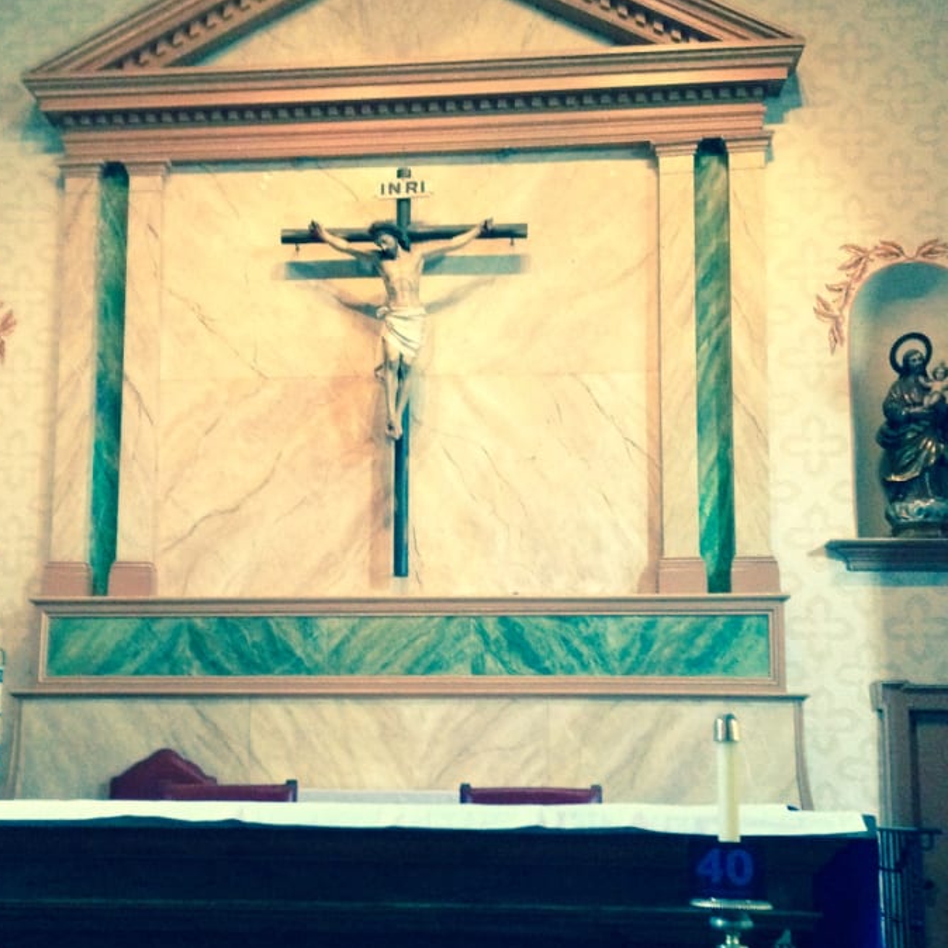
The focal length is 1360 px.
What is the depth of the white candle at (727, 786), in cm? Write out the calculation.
Opposite edges: (726, 712), (729, 843)
Real size ≈ 22.7 cm
Apparent size = √((729 − 726)² + (843 − 712)²) = 131 px
Distance from the camera = focal length × real size ÷ apparent size = 1360 × 22.7 ÷ 131 = 235.7 cm
